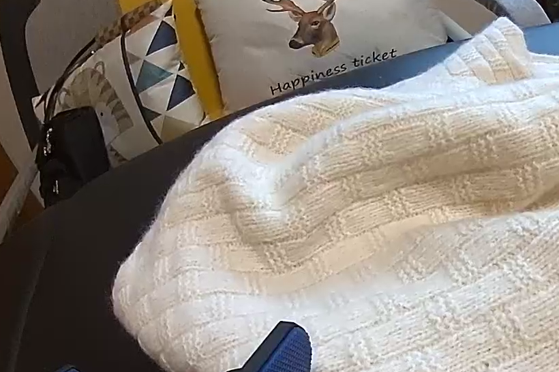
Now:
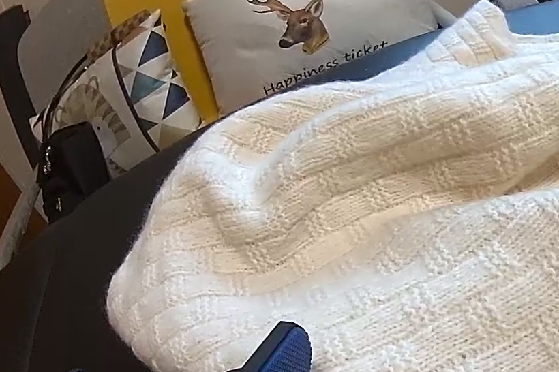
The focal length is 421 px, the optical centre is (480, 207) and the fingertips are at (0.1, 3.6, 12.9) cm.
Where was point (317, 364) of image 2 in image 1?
[337, 367]
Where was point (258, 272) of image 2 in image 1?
[274, 273]
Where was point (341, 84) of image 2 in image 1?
[363, 90]
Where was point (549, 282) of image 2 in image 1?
out of view
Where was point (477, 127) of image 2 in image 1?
[503, 144]
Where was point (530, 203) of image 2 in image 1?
[553, 220]
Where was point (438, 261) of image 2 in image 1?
[462, 272]
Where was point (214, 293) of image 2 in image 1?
[229, 291]
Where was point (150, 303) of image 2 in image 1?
[161, 297]
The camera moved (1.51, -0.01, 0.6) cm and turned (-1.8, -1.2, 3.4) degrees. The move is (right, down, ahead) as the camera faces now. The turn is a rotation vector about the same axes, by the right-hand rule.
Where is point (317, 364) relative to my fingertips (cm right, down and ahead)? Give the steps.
Same point in image 1: (337, 367)
Lens distortion: too large to triangulate
Estimated depth ~ 14.2 cm
Right of the camera ~ -6.1 cm
Down from the camera ~ 5.9 cm
From the fingertips = (right, down, depth) - fingertips = (-6.1, 5.9, 14.2) - (0.1, 3.6, 12.9) = (-6.2, 2.3, 1.3) cm
Between the fingers? no
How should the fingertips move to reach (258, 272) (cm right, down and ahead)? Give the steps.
Same point in image 1: (274, 273)
Lens distortion: too large to triangulate
Estimated depth ~ 20.0 cm
Right of the camera ~ -11.8 cm
Down from the camera ~ 3.5 cm
From the fingertips = (right, down, depth) - fingertips = (-11.8, 3.5, 20.0) - (0.1, 3.6, 12.9) = (-11.9, -0.1, 7.1) cm
Between the fingers? no
